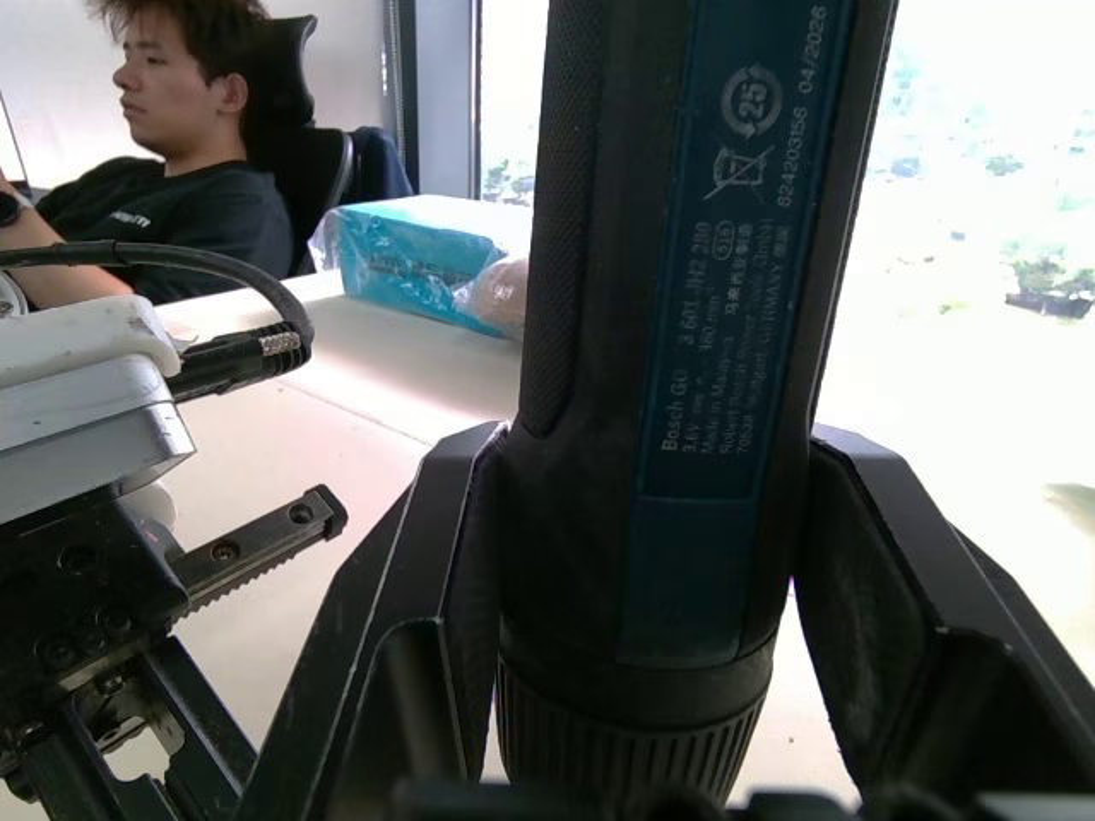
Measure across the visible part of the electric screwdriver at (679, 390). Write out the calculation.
True size ~ 3.2 cm
Endpoints: (522, 374), (813, 405)
Apparent size = sqrt((813 - 522)**2 + (405 - 374)**2) = 293 px
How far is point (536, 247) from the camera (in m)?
0.073
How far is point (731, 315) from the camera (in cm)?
6.6
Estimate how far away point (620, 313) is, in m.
0.067
